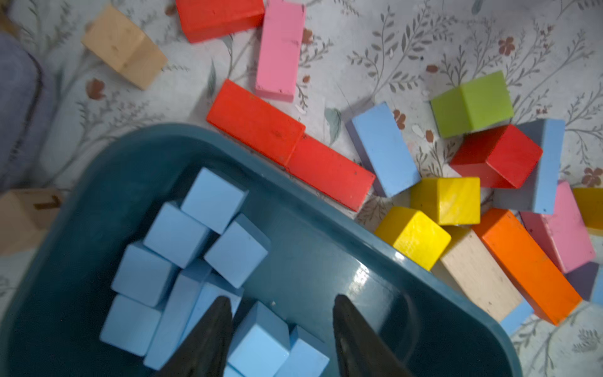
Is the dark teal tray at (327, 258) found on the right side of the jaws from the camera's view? yes
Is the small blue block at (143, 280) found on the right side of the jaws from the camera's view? no
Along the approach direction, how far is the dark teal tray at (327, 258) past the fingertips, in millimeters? 56 millimeters
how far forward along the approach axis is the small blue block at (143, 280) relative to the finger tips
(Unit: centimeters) 2.5 centimeters
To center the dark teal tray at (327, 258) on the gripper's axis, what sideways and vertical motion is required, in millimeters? right by 30 millimeters; down by 28 millimeters
